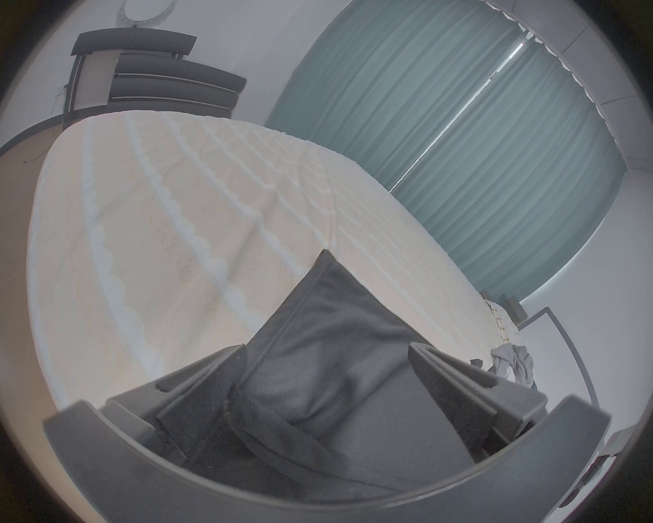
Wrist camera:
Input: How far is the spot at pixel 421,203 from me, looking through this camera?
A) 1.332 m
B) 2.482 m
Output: A) 1.332 m
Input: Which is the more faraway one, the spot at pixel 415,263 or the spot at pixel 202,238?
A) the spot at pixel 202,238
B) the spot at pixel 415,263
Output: B) the spot at pixel 415,263
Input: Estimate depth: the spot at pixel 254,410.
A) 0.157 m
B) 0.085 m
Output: B) 0.085 m
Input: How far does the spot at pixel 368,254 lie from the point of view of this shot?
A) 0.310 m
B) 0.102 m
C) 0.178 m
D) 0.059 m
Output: A) 0.310 m
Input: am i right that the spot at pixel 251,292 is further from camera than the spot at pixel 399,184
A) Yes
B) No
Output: B) No
